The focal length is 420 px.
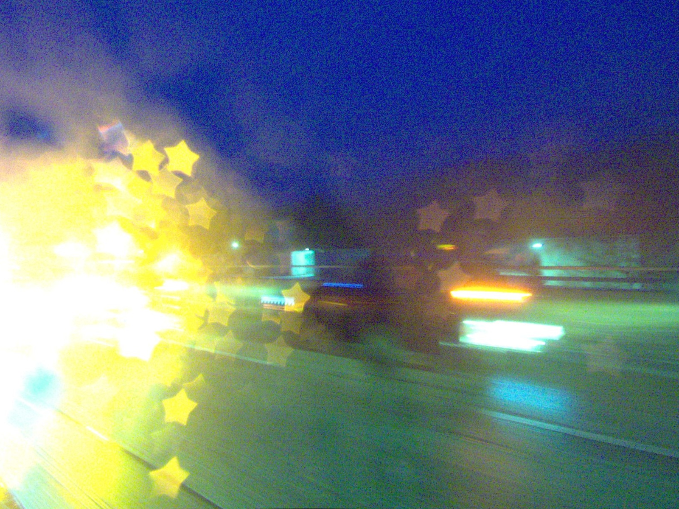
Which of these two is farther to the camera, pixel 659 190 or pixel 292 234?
pixel 292 234

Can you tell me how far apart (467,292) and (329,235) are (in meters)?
55.3

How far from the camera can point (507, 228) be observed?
3927 cm

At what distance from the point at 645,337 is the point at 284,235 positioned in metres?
62.3

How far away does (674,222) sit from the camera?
3077 cm

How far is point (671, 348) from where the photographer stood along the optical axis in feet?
19.2

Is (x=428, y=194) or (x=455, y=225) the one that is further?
(x=428, y=194)

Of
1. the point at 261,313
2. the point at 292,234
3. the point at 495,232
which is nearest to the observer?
the point at 261,313

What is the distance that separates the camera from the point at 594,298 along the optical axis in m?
6.64

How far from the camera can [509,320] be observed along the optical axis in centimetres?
470

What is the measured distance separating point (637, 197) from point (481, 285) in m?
32.2

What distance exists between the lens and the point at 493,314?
488 centimetres

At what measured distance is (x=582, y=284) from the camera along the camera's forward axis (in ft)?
23.5

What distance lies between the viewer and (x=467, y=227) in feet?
130

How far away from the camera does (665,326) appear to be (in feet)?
19.7

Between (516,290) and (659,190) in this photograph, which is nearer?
(516,290)

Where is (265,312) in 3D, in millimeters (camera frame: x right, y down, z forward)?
(-1853, 1406, 10496)

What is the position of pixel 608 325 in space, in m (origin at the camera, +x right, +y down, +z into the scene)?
(3.87, 1.00, 6.42)

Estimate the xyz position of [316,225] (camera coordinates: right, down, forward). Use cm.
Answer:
(-336, -415, 6087)

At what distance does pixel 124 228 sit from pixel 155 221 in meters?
2.46

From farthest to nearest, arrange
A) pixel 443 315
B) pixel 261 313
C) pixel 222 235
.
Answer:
pixel 222 235 → pixel 261 313 → pixel 443 315

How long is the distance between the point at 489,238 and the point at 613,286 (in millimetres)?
34431

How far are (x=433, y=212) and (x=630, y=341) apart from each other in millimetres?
35410
